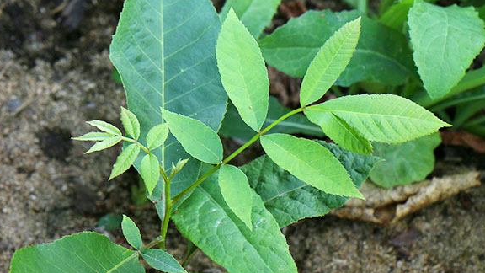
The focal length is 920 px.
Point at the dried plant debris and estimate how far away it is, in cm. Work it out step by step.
Location: (403, 197)
Edge pixels: (333, 214), (477, 179)
Span in the image = sqrt((477 - 333)^2 + (214 - 179)^2) = 148 px
Physical span ≈ 5.0 cm
Distance = focal length * physical span / span in the image = 920 * 5.0 / 148 = 31.1 cm
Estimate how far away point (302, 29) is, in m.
0.29
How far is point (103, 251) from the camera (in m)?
0.24
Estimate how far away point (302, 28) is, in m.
0.29
